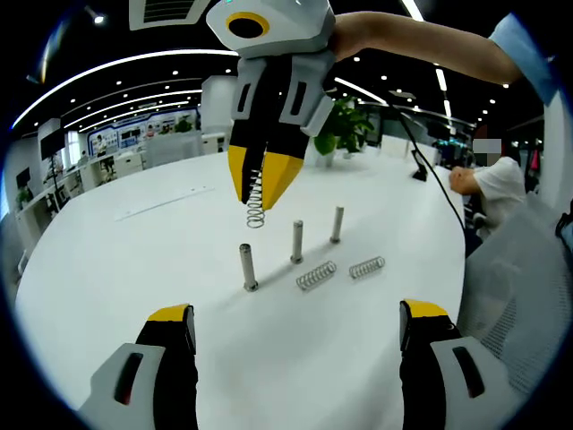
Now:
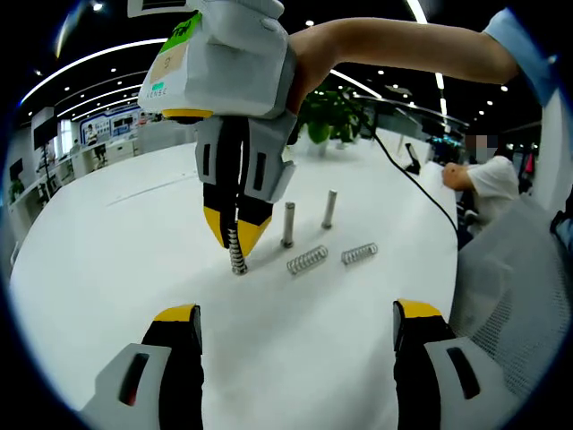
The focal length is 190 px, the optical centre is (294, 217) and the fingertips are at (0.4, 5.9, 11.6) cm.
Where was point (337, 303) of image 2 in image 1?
[344, 316]
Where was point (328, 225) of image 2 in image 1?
[336, 239]
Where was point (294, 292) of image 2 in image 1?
[302, 306]
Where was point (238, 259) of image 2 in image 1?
[249, 274]
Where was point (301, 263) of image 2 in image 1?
[310, 279]
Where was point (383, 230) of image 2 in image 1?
[391, 241]
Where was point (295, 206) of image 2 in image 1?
[303, 224]
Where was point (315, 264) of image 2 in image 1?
[323, 279]
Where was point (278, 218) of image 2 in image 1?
[287, 234]
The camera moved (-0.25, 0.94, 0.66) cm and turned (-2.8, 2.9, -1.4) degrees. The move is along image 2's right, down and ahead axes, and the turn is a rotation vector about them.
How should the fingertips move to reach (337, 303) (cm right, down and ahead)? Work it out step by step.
Same point in image 1: (344, 316)
Lens distortion: too large to triangulate
Depth by eye ≈ 17.5 cm
Right of the camera ≈ 4.3 cm
Down from the camera ≈ 8.7 cm
Offset = (right, down, depth) - fingertips = (4.3, 8.7, 17.5) - (0.4, 5.9, 11.6) = (3.9, 2.8, 5.9) cm
Between the fingers? no
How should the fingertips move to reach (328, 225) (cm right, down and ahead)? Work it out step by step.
Same point in image 1: (336, 239)
Lens distortion: small
Corrected for the turn = (336, 239) rotated by (2.8, -2.9, 1.4) degrees = (325, 230)
Parallax in y = 230 - 225 = 5 px, too small to triangulate
Depth by eye ≈ 28.9 cm
Right of the camera = (x - centre x) × depth / focal length = (328 - 294) × 28.9 / 190 = 5.2 cm
Down from the camera = (y - centre y) × depth / focal length = (225 - 217) × 28.9 / 190 = 1.2 cm
Offset = (right, down, depth) - fingertips = (5.2, 1.2, 28.9) - (0.4, 5.9, 11.6) = (4.8, -4.7, 17.3) cm
Between the fingers? no
